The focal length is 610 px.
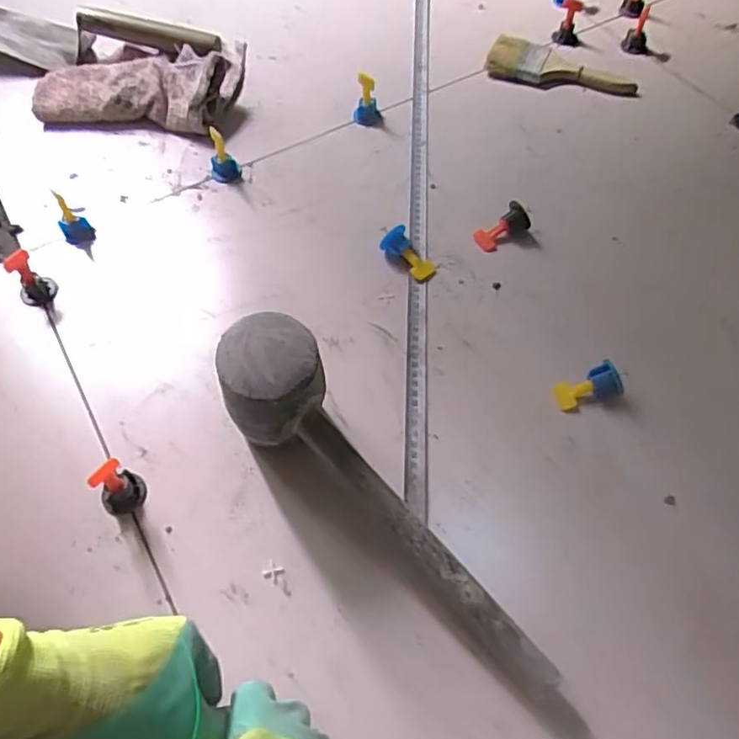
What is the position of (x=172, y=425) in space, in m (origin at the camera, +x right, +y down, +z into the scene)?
(-0.170, 0.048, 0.529)

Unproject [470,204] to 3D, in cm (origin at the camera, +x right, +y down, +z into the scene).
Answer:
(10.6, -17.2, 64.1)

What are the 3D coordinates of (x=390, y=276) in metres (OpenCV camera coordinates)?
(0.020, -0.091, 0.602)

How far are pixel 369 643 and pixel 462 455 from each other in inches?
6.38

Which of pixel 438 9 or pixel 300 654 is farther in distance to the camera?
pixel 438 9

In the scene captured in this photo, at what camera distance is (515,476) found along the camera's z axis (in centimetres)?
49.3

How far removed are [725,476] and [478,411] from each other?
0.653 ft

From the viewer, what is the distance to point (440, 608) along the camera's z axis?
0.418 metres

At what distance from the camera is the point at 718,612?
17.14 inches

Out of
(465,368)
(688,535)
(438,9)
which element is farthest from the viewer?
(438,9)

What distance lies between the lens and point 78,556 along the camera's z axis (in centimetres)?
47.0

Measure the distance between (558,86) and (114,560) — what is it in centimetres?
66.4

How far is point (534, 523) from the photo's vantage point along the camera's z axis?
474 mm

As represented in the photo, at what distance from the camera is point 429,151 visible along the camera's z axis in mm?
689

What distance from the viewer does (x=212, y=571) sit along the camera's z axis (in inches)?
18.10

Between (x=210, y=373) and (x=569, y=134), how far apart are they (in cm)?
46.7

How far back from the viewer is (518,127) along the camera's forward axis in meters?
0.683

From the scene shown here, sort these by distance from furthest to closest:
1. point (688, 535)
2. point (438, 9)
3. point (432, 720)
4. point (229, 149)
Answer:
point (438, 9) → point (229, 149) → point (688, 535) → point (432, 720)

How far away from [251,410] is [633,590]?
0.309m

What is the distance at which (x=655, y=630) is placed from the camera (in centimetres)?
43.4

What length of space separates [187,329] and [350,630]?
0.317m

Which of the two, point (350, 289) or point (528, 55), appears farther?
point (528, 55)

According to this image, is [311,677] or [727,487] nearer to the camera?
[311,677]
